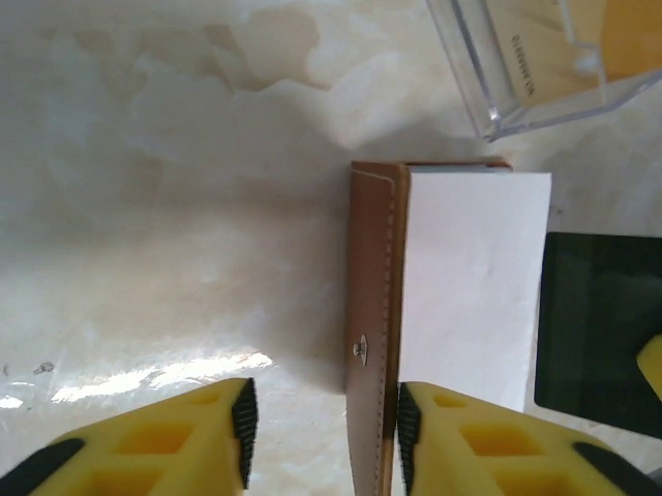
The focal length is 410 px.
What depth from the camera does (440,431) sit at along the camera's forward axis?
6.7cm

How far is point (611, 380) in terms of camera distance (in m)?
0.17

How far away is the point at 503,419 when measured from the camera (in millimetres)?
71

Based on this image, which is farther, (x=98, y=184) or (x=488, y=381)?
(x=488, y=381)

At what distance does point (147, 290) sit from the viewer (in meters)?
0.14

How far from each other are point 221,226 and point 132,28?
0.217ft

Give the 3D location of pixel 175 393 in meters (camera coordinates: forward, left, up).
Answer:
(0.149, 0.055, -0.052)

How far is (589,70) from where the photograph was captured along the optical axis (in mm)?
154

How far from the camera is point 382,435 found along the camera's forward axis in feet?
0.31

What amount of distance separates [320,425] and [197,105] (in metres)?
0.14

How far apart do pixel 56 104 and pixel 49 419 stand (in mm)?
101

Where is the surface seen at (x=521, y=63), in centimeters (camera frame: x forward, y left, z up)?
(16.7, -8.2, 7.8)

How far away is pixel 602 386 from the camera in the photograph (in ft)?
0.57

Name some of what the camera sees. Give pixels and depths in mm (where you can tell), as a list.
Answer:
- white sheet [471,289]: 143 mm
- clear box [538,62]

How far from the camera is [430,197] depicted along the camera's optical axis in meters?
0.14

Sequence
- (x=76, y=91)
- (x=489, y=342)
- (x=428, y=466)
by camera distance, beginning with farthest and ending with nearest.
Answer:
(x=489, y=342) > (x=76, y=91) > (x=428, y=466)

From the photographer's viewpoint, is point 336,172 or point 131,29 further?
point 336,172

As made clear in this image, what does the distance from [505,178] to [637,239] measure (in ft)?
0.23
